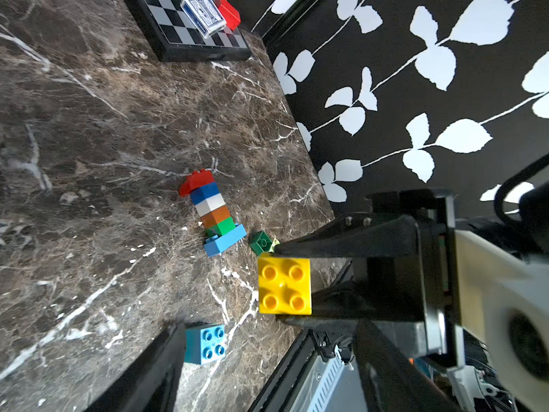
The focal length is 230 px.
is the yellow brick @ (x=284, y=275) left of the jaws no
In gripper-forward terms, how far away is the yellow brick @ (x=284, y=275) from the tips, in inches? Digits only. 1.7
